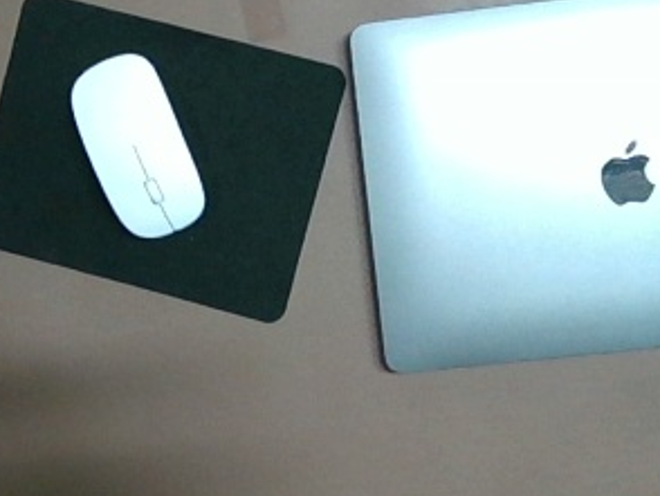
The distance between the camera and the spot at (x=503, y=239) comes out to 20.8 inches.
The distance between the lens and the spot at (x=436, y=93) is 20.5 inches.
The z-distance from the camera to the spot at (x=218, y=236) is 21.1 inches.
